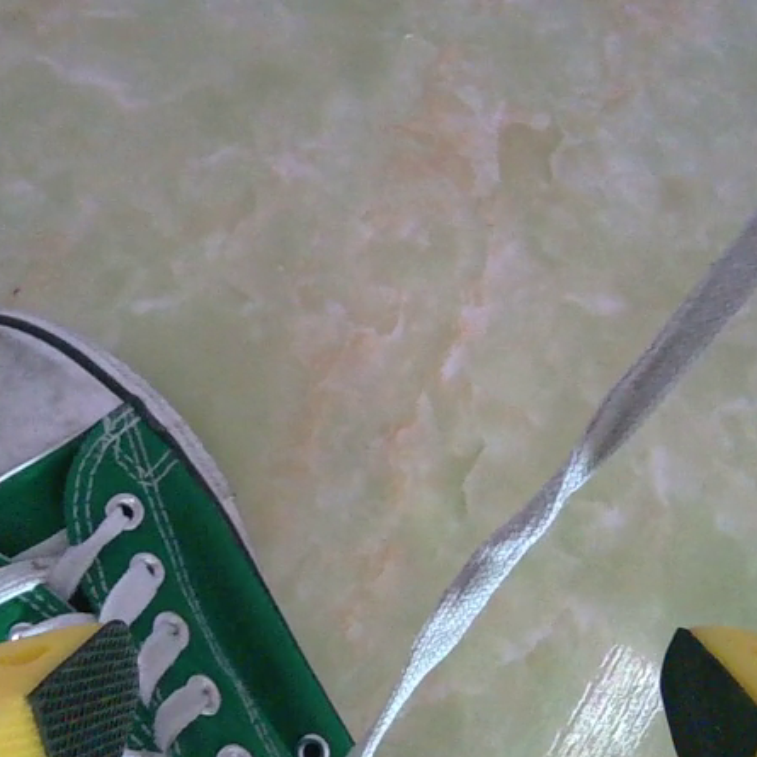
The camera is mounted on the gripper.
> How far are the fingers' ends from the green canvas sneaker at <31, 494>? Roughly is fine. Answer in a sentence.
The separation between the fingertips and the green canvas sneaker at <31, 494> measures 0.11 metres.
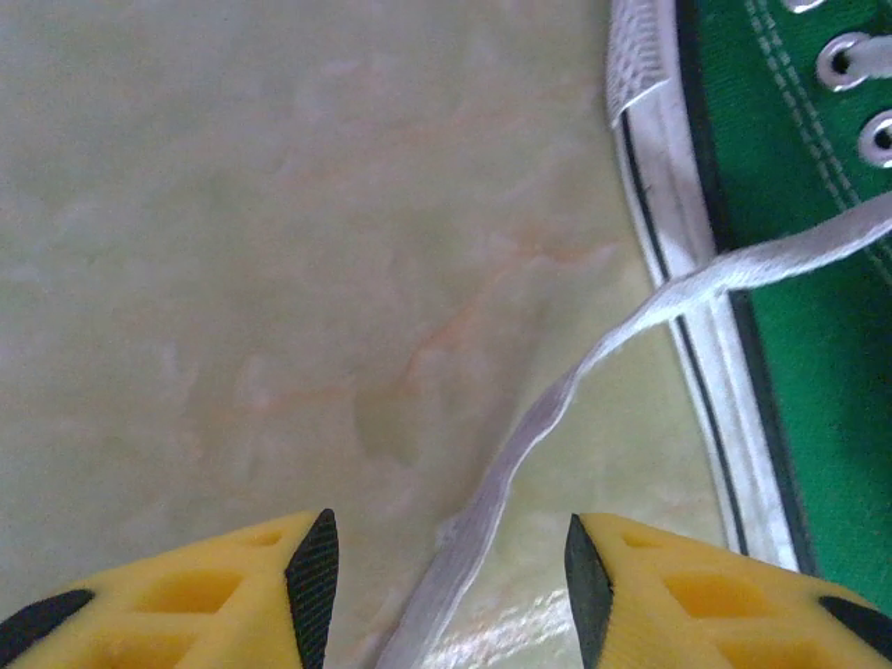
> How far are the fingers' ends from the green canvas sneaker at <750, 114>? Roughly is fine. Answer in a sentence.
The separation between the fingertips and the green canvas sneaker at <750, 114> measures 0.10 metres.
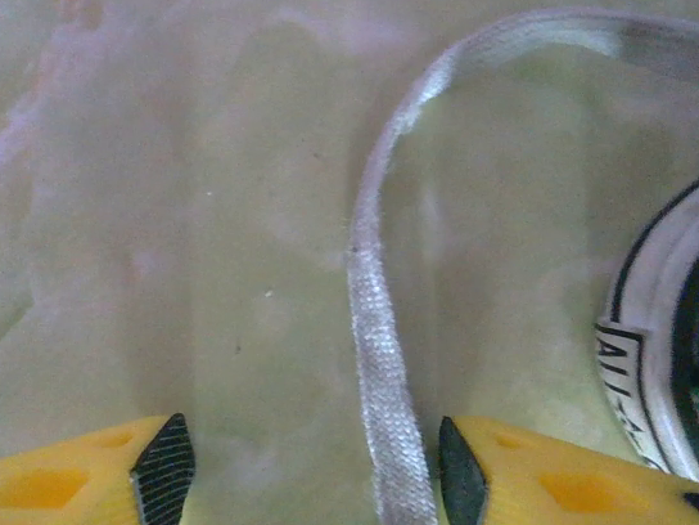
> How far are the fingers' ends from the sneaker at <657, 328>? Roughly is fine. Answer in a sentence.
The separation between the fingertips and the sneaker at <657, 328> measures 0.06 metres.
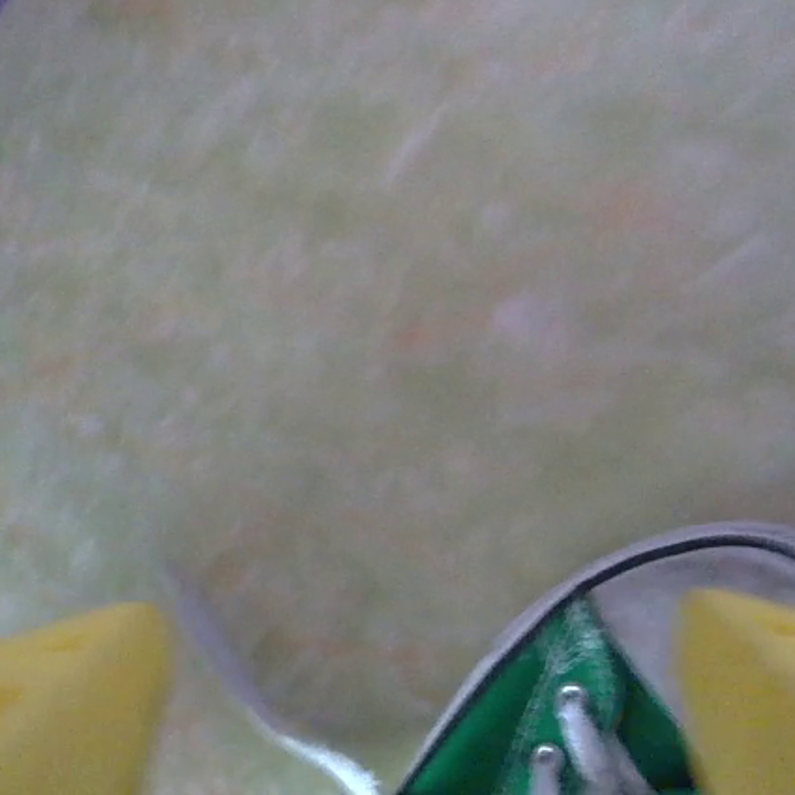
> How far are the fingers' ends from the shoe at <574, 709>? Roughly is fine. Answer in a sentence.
The separation between the fingertips and the shoe at <574, 709> measures 0.12 metres.
